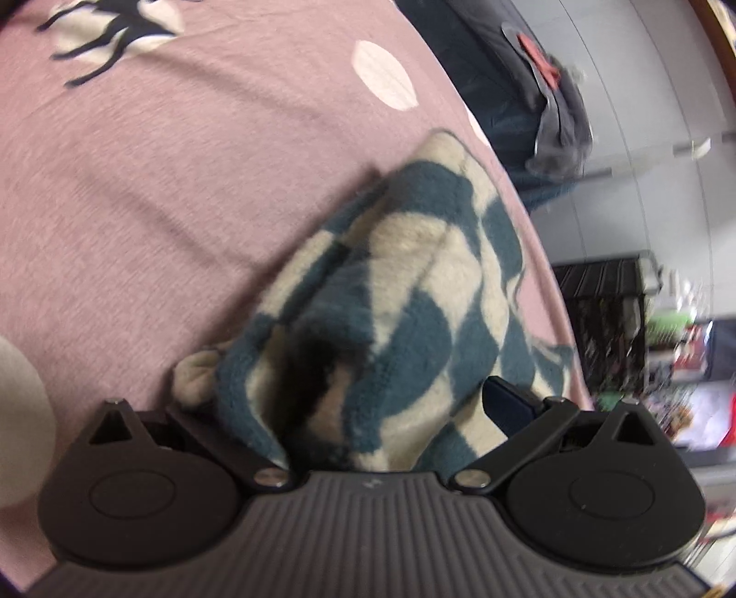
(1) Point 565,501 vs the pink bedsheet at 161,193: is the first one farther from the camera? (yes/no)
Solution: no
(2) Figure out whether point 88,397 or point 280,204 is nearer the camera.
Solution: point 88,397
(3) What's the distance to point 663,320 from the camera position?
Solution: ~76.2 centimetres
